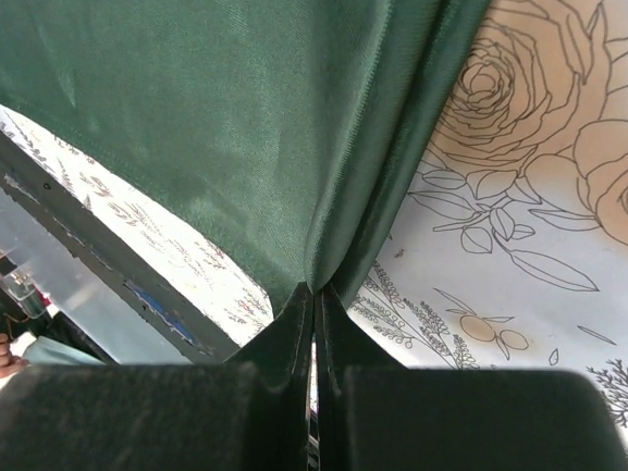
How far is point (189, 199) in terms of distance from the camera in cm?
18.8

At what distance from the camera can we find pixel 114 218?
26.4 cm

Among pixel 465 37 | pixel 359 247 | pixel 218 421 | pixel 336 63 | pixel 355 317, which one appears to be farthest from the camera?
pixel 355 317

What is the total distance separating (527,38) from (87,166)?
230 mm

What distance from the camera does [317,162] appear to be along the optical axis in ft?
0.42

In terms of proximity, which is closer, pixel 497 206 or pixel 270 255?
pixel 497 206

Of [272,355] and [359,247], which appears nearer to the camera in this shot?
[272,355]

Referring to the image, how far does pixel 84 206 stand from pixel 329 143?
0.23 meters

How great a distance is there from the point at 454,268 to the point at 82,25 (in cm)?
15.2

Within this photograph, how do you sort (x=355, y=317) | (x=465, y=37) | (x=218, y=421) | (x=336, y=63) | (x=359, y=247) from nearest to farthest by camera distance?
(x=218, y=421) → (x=465, y=37) → (x=336, y=63) → (x=359, y=247) → (x=355, y=317)

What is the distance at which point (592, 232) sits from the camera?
9.1 cm

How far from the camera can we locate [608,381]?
0.11 meters

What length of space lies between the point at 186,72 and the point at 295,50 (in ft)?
0.15

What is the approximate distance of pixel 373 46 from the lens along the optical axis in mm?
92

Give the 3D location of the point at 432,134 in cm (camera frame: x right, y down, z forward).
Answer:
(2.8, -2.3, 9.9)

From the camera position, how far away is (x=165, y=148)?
17.3cm

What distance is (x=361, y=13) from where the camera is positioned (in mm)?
90

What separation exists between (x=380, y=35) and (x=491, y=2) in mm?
23

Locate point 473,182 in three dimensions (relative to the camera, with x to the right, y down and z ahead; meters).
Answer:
(0.038, -0.013, 0.100)

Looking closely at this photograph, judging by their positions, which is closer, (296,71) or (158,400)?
(158,400)

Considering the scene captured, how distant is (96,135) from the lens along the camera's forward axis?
204mm

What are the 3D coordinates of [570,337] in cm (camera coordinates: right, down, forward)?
(6.9, 2.7, 11.3)

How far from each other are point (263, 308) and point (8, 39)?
16.8 centimetres
